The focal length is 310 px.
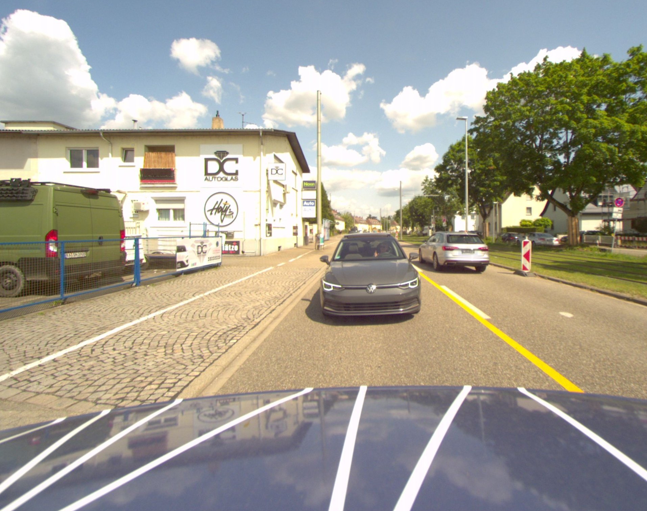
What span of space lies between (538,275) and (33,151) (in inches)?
1063

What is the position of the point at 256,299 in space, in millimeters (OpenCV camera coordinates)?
(-1536, 1024, 7834)

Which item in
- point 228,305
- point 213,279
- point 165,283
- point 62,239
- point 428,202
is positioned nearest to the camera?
point 228,305

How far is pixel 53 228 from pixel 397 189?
48.1 m

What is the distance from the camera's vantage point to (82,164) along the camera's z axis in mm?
19932

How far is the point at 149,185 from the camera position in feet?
62.7

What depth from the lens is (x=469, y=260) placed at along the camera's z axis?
8409mm

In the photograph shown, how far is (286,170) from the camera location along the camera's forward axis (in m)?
22.5

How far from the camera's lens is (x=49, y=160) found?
19.9m

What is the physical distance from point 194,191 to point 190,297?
12.4 meters

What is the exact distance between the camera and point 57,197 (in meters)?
7.74

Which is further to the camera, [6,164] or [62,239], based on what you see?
[6,164]

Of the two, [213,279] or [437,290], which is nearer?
[437,290]

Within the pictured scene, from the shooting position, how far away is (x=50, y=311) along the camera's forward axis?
23.0 feet

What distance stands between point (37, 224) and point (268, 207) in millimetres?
11874

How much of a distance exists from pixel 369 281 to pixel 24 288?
7.53 m

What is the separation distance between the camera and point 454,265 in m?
8.64

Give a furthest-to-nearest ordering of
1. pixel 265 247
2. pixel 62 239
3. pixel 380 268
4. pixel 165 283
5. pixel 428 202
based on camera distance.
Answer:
pixel 428 202, pixel 265 247, pixel 165 283, pixel 62 239, pixel 380 268

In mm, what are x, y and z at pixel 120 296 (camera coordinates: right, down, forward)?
(-4820, 961, 8347)

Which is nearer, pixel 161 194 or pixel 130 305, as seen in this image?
pixel 130 305

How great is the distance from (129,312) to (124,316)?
272 millimetres

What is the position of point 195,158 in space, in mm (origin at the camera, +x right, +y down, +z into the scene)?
(-7223, -5687, 18728)

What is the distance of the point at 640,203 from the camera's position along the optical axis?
27923 millimetres
